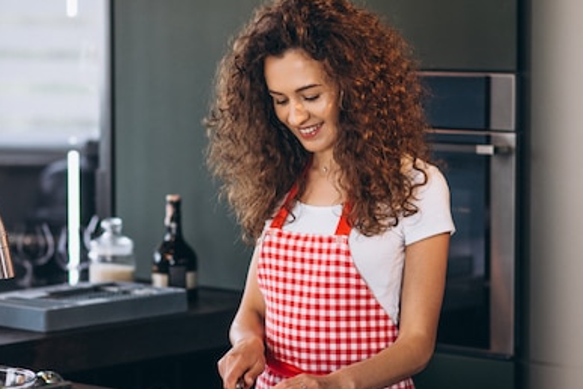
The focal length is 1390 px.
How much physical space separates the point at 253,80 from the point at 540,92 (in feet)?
3.29

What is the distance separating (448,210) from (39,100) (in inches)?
125

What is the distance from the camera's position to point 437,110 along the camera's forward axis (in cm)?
363

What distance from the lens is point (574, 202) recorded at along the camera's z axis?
3491mm

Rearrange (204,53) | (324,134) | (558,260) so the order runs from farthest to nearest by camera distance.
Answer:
(204,53) > (558,260) > (324,134)

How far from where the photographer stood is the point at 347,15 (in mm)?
2671

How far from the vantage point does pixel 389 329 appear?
2650 millimetres

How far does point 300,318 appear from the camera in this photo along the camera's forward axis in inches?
106

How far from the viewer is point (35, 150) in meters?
5.52

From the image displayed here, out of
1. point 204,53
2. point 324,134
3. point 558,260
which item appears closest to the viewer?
point 324,134

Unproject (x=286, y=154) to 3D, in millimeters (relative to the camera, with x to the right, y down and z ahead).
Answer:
(-9, -80, 2802)

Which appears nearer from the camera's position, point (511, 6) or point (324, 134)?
point (324, 134)

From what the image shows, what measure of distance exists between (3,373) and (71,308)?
44.8 inches

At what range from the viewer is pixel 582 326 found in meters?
3.69

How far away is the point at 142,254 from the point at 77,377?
0.95 m

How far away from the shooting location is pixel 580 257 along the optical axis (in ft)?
11.2

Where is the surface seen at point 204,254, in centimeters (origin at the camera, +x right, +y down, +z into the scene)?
(-26, 18, 409)

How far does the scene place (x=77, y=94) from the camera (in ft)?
18.1

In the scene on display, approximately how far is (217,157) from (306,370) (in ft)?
1.72

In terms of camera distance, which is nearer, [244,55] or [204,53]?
[244,55]

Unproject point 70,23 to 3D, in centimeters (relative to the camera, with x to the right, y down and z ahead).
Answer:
(-86, -67, 540)

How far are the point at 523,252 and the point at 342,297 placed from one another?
99 cm
